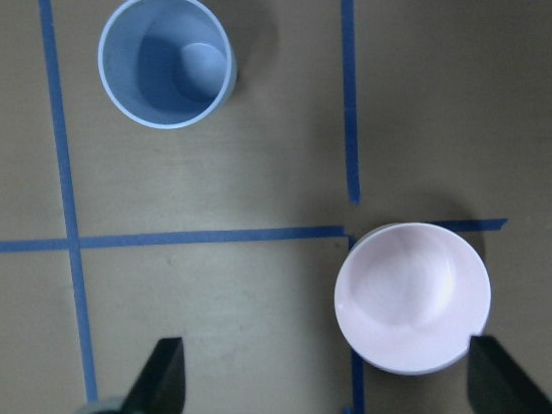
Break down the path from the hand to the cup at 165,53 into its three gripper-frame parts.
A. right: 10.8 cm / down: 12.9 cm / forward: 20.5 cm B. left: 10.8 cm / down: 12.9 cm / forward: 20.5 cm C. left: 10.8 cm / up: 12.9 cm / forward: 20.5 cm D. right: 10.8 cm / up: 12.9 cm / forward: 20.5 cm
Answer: C.
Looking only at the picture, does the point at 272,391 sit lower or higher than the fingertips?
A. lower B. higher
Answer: A.
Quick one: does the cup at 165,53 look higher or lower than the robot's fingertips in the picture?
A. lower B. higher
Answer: B.
